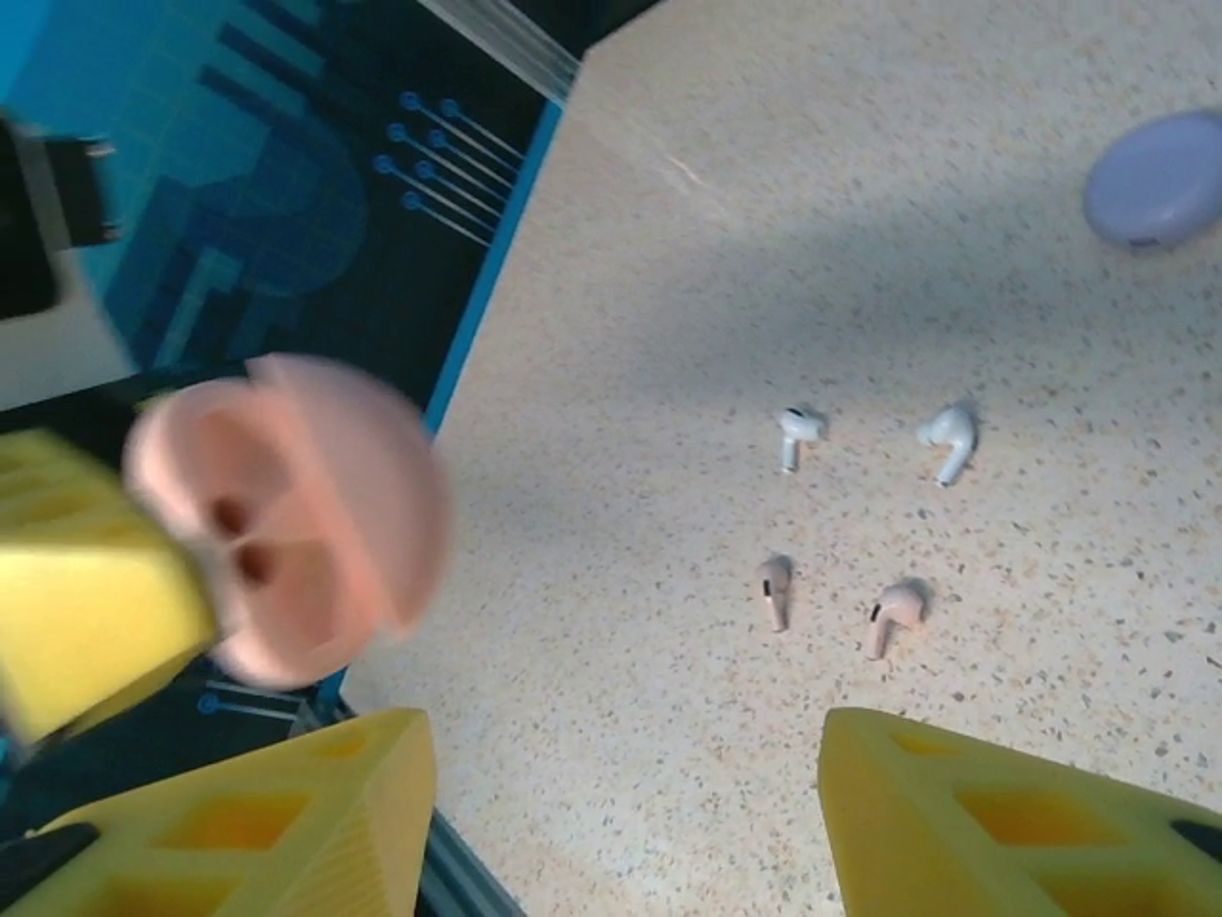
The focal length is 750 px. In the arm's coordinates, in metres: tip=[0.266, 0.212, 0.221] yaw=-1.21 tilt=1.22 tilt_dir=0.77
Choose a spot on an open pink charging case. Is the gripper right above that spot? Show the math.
Open pink charging case: pixel (287, 518)
Where the gripper would land: (1173, 860)
Gap right in the image ≈ -0.036 m
Gap up in the image ≈ 0.033 m
Image right, in the arm's axes = (cos(yaw), sin(yaw)) = (cos(-1.21), sin(-1.21)) = (0.353, -0.936)
Image up, in the arm's axes = (-sin(yaw), cos(yaw)) = (0.936, 0.353)
Move = gap right * image right + gap up * image up = -0.036 * (0.353, -0.936) + 0.033 * (0.936, 0.353) = (0.018, 0.045) m
New position = tip + move = (0.266, 0.212) + (0.018, 0.045) = (0.284, 0.257) m
Distance to move = sqrt(0.018^2 + 0.045^2) = 0.048 m
Lined up (within 0.02 m)? 0.048 >= 0.02, so no
